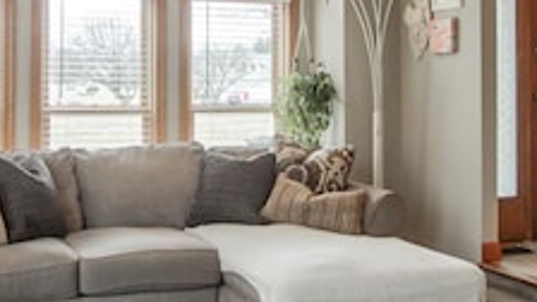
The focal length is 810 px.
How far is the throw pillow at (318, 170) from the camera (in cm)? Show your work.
Edge pixels: (281, 174), (352, 168)
Actual size ≈ 39.4 cm
Apparent size = √((352 - 281)² + (174 - 168)²) = 71 px
Depth = focal length · actual size / apparent size = 810 · 39.4 / 71 = 449.5 cm
